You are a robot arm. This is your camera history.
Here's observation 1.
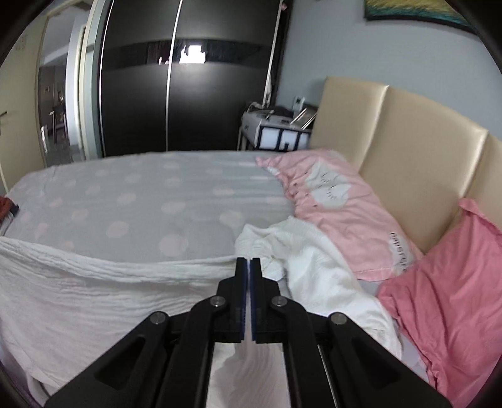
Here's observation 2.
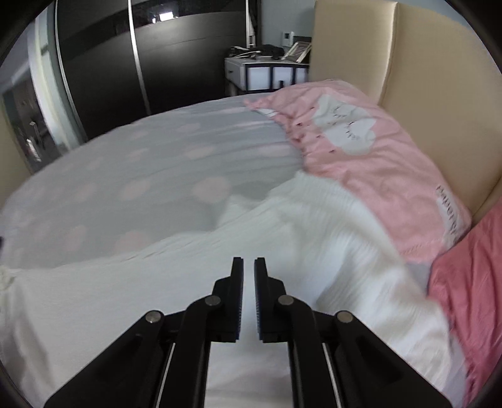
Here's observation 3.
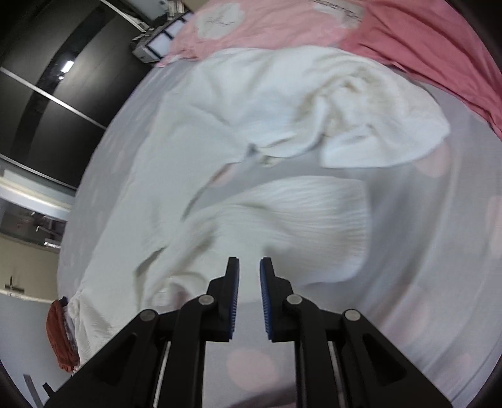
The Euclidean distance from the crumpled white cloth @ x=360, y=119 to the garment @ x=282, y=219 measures 127 mm.
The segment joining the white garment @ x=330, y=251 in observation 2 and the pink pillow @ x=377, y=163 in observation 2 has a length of 281 mm.
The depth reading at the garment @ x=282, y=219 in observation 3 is 162 mm.
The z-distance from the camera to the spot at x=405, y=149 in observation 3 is 144 mm.
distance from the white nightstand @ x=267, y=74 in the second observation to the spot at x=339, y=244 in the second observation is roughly 925 mm
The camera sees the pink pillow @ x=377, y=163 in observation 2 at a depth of 334 mm.
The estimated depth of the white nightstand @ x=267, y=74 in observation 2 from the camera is 774 mm.
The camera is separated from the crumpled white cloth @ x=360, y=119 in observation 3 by 149 mm.
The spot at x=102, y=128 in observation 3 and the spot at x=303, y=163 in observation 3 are 1888 mm apart.
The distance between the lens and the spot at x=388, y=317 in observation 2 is 132 mm.
